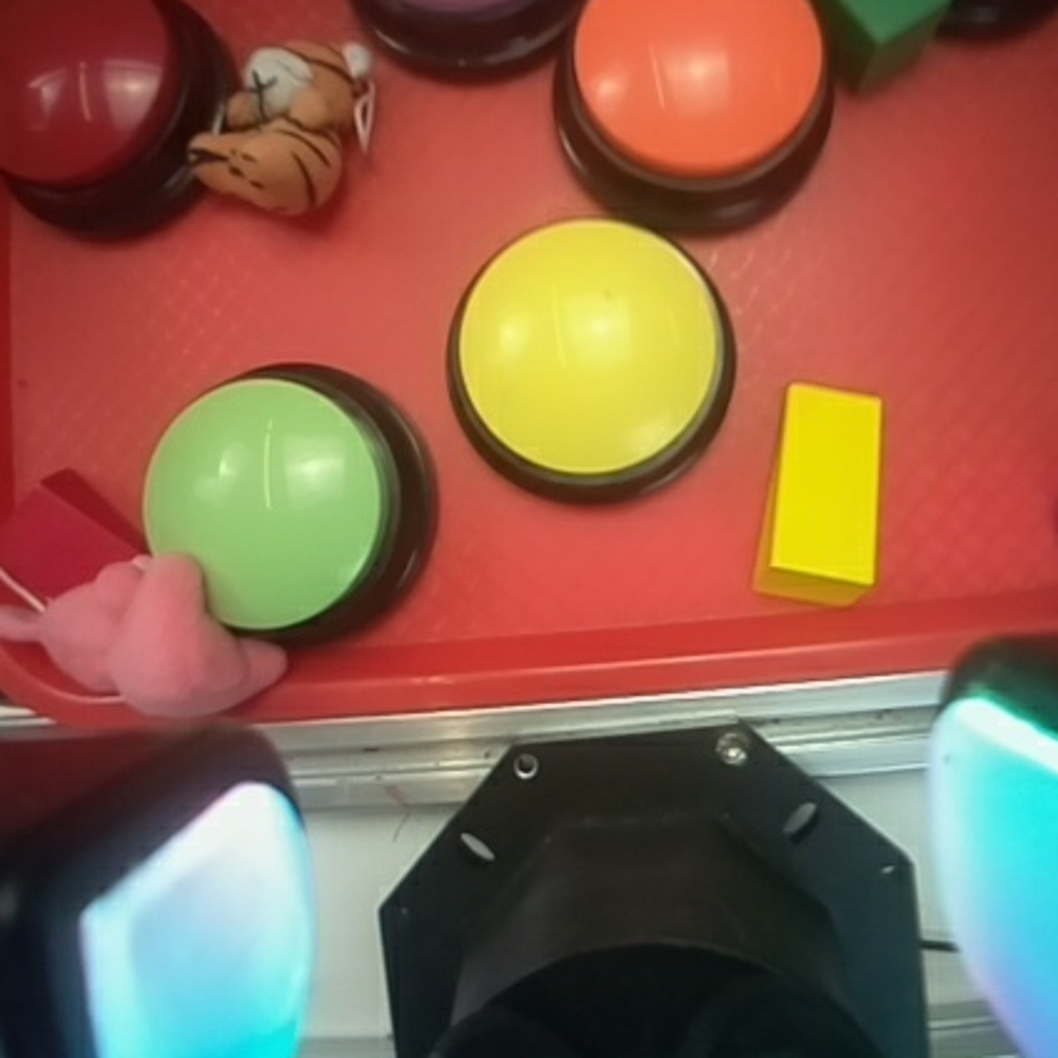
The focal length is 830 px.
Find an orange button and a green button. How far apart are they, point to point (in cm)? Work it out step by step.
Orange button: pixel (699, 53), depth ~ 22.9 cm
Green button: pixel (273, 485), depth ~ 22.5 cm
Offset across the image ~ 16.9 cm
Depth offset = 22.9 - 22.5 = 0.4 cm
Total distance = sqrt(offset across the image**2 + depth offset**2) = sqrt(16.9**2 + 0.4**2) = 16.9 cm
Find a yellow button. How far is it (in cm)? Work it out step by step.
Location: (590, 355)
Edge pixels: (452, 359), (732, 359)
Size in pixels = 732 - 452 = 280 px
Real size ~ 7.9 cm
Depth = focal length * real size / size in pixels = 830 * 7.9 / 280 = 23.4 cm
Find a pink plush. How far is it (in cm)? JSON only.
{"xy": [135, 635], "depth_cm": 21.5}
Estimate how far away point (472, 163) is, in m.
0.267
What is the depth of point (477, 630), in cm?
25.7
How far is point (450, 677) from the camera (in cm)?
24.5
